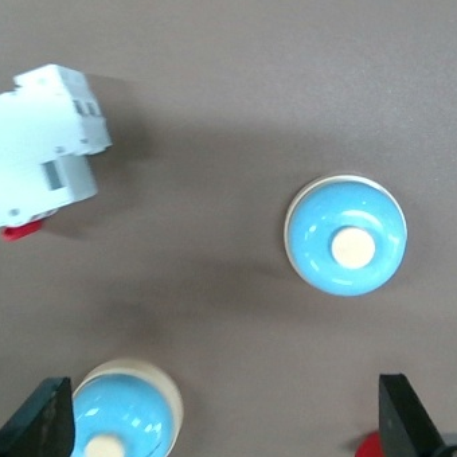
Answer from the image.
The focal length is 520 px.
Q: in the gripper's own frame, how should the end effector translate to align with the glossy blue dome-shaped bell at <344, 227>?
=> right: 5.2 centimeters, up: 3.5 centimeters
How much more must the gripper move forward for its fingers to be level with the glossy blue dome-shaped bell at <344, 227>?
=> 8.7 centimeters
